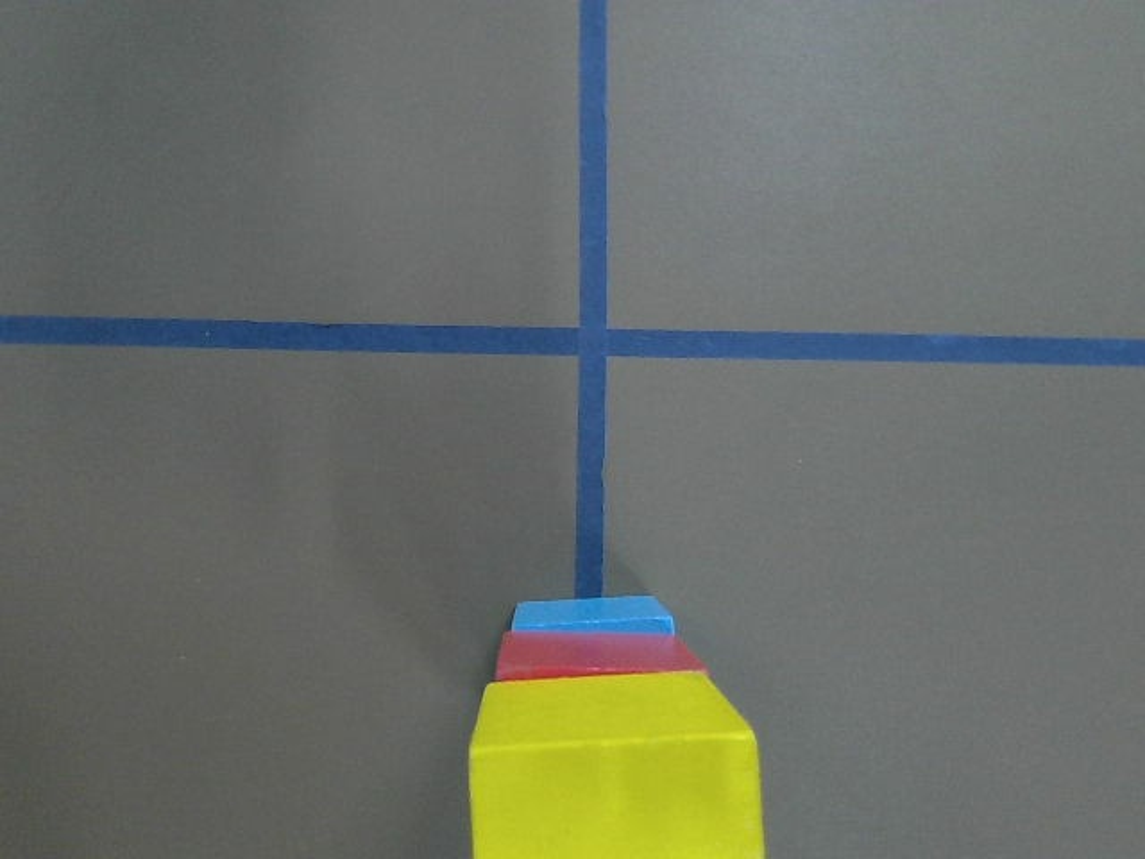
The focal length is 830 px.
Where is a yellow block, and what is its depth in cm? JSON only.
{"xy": [621, 765], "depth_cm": 15.0}
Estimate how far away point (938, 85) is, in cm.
30.5
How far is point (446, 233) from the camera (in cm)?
29.9
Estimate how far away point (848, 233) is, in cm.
30.2
